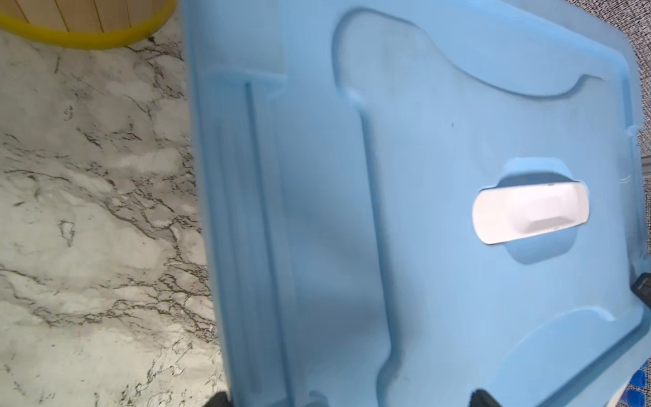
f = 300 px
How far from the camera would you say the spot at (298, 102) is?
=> 10 centimeters
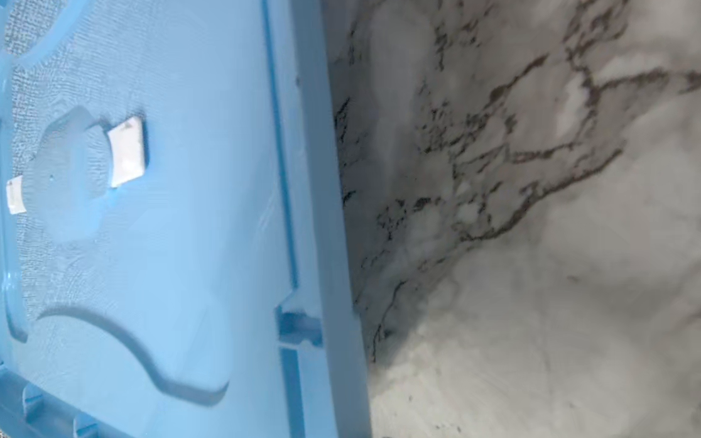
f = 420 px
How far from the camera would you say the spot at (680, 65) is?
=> 7 centimeters
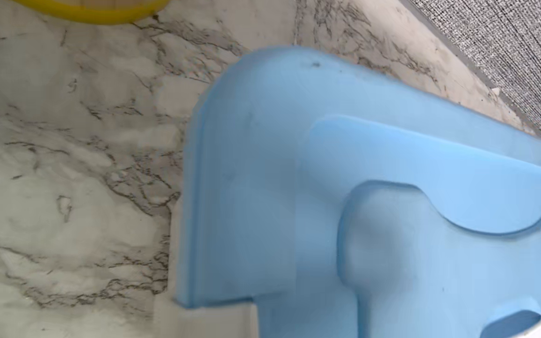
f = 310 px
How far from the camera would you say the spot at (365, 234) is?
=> 11 centimeters
